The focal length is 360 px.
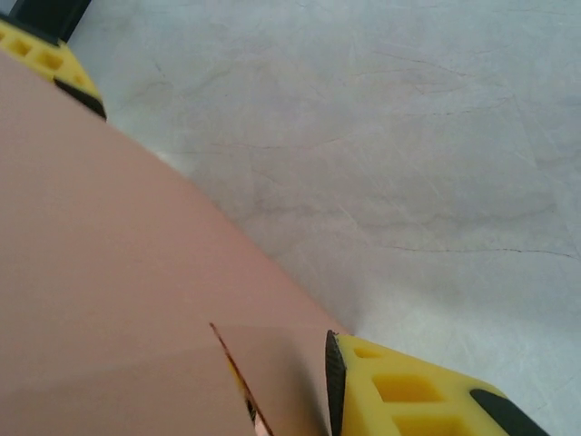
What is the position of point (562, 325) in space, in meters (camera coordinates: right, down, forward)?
(0.120, 0.046, 0.153)

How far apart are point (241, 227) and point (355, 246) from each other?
0.072m

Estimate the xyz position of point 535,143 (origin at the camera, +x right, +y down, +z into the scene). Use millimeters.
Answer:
(122, -37, 173)

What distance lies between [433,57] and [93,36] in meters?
0.300

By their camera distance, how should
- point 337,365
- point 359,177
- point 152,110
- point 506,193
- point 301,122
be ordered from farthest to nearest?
point 152,110, point 301,122, point 359,177, point 506,193, point 337,365

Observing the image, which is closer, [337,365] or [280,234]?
[337,365]

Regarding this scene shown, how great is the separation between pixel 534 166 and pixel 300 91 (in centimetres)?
13.8

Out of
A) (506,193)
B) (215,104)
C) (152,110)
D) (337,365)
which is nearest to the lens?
(337,365)

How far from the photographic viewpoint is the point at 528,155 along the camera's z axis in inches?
6.81

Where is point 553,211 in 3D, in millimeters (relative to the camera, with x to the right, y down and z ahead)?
(124, -4, 164)

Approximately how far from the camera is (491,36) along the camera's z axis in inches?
7.57

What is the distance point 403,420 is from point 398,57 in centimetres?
20.5

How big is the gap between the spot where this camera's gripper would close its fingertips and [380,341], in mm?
101

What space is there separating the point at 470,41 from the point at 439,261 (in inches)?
4.88

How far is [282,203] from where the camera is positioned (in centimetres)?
21.6

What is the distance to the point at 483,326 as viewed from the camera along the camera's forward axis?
164mm

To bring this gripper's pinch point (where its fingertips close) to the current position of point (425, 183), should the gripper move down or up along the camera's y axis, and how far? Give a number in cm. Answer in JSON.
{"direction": "up", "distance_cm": 5.4}

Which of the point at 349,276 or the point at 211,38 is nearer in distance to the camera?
the point at 349,276

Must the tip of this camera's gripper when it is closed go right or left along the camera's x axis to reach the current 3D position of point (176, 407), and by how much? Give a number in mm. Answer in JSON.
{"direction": "left", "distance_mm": 20}

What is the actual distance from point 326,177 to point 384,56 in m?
0.082

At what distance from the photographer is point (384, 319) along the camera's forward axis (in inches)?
7.10

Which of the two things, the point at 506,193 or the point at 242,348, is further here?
the point at 506,193

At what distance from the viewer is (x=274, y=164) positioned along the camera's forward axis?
8.85 inches

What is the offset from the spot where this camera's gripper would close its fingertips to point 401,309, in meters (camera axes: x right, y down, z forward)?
(0.056, 0.010, 0.086)

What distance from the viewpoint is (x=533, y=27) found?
0.609 feet

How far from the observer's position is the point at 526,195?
0.556ft

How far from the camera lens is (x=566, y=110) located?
0.171 m
